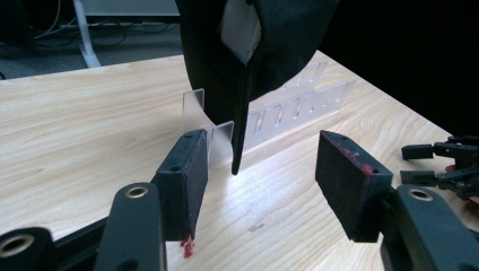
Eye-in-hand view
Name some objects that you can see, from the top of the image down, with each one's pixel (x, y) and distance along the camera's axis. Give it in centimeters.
- black fabric cap: [292, 32]; 13.6 cm
- clear acrylic rack: [298, 102]; 34.2 cm

